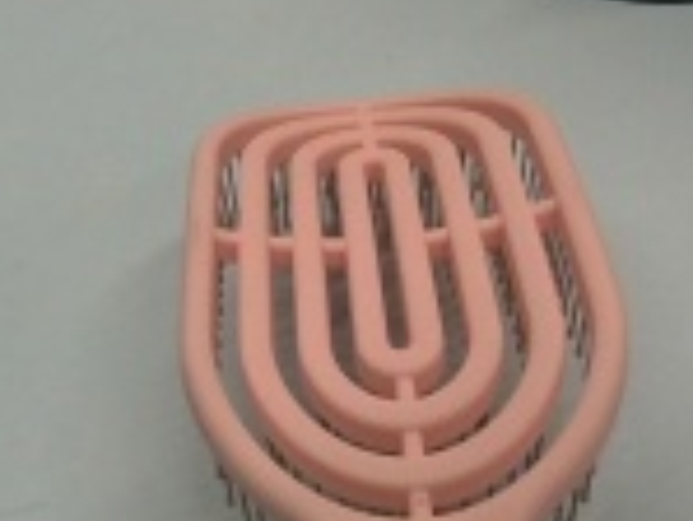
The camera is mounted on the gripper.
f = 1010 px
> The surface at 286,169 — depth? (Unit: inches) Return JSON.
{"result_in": 8.2}
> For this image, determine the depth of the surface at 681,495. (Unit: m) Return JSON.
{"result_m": 0.178}
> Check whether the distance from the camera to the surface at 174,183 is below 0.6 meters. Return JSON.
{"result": true}
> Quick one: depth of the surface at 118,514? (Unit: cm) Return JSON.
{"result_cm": 18.5}
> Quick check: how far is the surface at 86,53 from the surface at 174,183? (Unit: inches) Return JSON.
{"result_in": 3.3}
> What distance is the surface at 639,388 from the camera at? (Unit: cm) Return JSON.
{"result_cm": 19.7}
